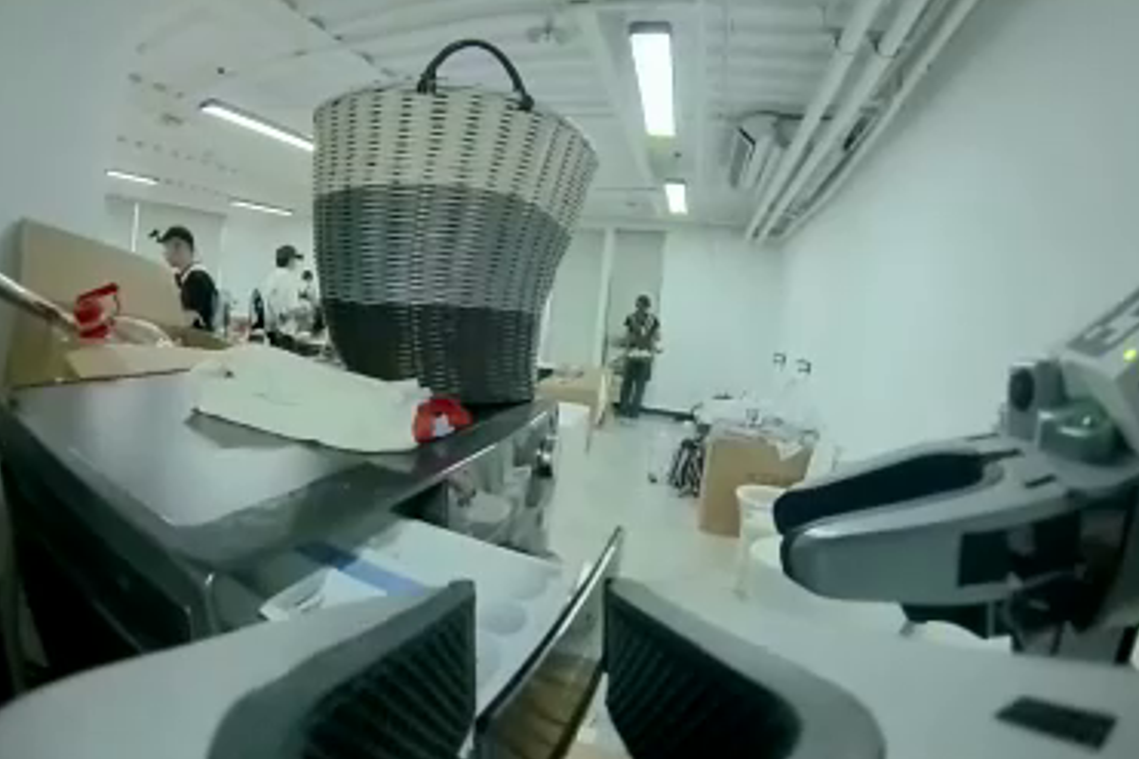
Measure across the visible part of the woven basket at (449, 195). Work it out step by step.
Actual size ≈ 36.2 cm
Edges: (318, 178), (563, 246)
Size in pixels = √((563 − 318)² + (246 − 178)²) = 254 px
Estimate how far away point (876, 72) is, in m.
1.574
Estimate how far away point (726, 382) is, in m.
4.299
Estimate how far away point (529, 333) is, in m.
0.692
